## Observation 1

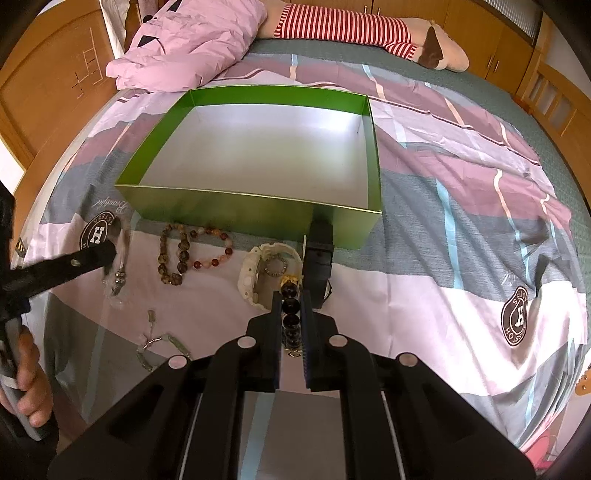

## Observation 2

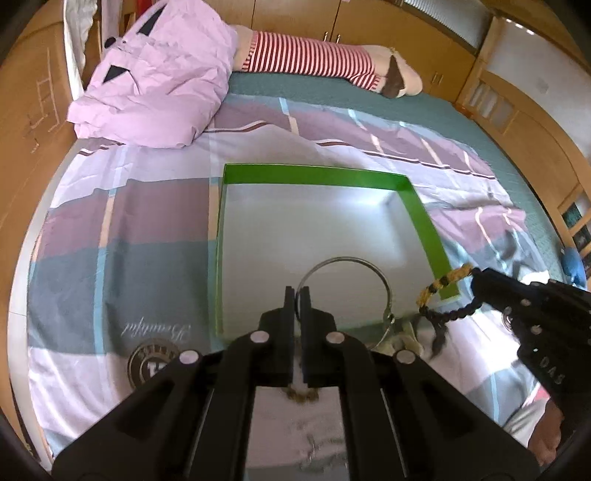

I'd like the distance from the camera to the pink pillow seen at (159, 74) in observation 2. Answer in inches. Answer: about 12.3 in
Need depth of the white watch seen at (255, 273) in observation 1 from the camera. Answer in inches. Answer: about 7.3 in
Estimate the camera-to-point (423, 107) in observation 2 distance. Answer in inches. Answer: about 32.5 in
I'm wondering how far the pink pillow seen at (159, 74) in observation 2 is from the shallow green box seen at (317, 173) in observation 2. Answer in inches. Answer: about 15.5 in
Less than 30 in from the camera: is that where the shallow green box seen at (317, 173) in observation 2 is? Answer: yes
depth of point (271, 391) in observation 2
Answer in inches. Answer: about 7.8 in
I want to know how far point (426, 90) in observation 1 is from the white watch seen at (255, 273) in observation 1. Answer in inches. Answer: about 23.6 in
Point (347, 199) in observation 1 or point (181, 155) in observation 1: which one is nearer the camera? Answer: point (347, 199) in observation 1
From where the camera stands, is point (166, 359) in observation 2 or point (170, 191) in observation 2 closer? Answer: point (166, 359) in observation 2
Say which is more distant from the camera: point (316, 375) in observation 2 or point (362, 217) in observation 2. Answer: point (362, 217) in observation 2
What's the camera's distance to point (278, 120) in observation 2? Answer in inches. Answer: about 18.3 in
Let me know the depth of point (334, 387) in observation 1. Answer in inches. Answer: about 2.5 in
